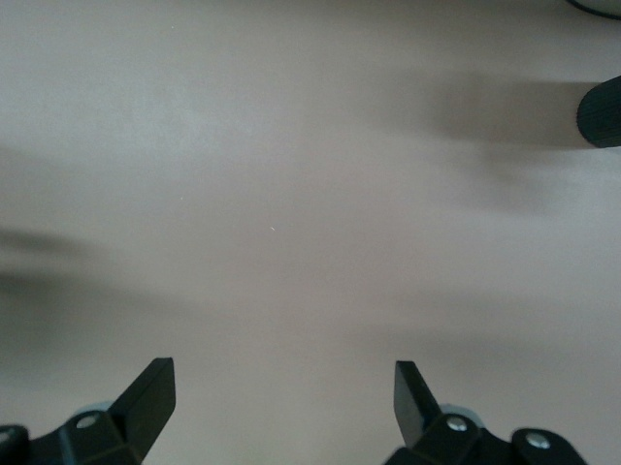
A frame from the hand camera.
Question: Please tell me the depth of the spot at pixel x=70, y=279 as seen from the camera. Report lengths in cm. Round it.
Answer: Roughly 60 centimeters from the viewpoint.

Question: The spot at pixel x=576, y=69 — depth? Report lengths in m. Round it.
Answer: Close to 0.54 meters.

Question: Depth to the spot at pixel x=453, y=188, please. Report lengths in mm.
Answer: Looks like 569 millimeters.

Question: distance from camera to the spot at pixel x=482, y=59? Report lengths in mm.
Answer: Estimated at 545 millimeters.

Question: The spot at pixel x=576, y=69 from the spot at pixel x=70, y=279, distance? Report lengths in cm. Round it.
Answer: They're about 84 centimeters apart.

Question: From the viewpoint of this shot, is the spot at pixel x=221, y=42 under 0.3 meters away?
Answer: nope

